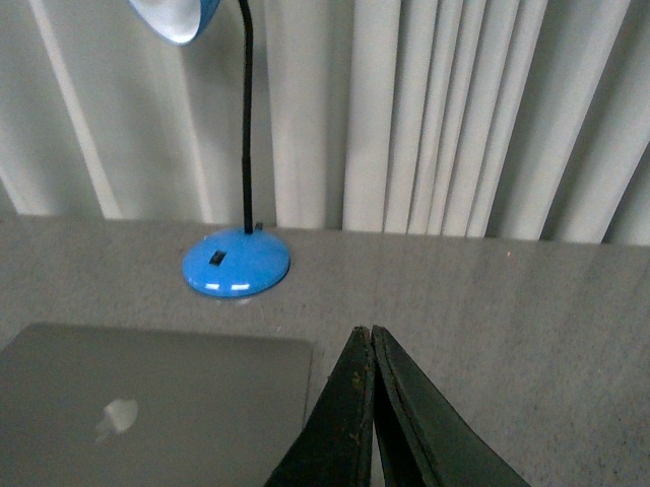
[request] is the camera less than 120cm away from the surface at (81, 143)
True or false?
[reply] True
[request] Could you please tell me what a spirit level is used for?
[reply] A spirit level is used to check whether a surface is perfectly horizontal or vertical.
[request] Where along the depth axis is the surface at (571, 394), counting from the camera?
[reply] 37.2cm
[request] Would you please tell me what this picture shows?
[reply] A dark gripper reaches over a grey-brown table holding a closed grey laptop and a blue desk lamp, with pale curtains behind.
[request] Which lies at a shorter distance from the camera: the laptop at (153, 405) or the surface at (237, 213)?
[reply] The laptop at (153, 405)
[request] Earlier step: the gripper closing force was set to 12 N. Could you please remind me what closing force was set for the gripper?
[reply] The gripper closing force was set to 12 N.
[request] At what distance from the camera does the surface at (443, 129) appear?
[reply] 51.1cm
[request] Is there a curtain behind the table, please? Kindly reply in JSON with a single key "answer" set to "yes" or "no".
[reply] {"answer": "yes"}
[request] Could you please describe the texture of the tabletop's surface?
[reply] The tabletop has a fine, mottled grey-brown texture.
